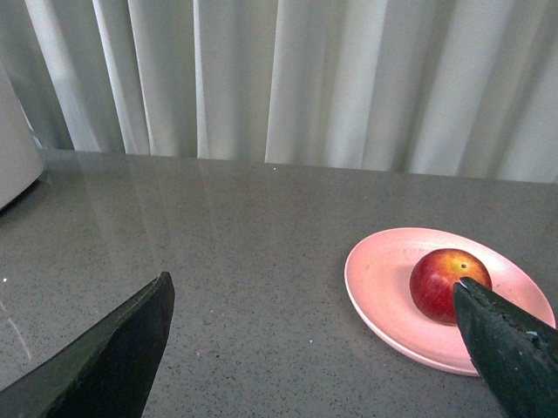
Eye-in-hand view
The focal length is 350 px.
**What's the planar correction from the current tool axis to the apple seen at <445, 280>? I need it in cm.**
Right by 16.3 centimeters, down by 16.8 centimeters.

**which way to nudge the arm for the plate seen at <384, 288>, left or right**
Right.

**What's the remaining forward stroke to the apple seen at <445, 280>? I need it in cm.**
Around 19.6 centimeters.

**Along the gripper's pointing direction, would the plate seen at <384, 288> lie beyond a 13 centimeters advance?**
Yes.

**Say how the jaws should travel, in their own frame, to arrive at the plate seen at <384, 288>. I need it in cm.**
Right by 12.2 centimeters, down by 22.4 centimeters, forward by 24.7 centimeters.

